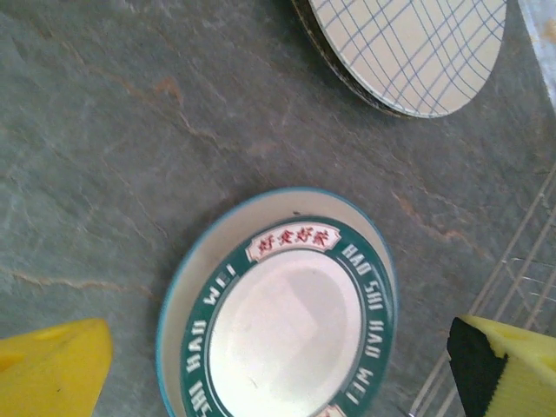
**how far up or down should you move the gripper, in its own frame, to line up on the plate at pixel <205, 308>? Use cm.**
down by 7.9

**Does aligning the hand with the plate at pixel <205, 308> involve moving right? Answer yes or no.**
No.

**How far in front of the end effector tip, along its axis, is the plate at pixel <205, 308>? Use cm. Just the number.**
9.8

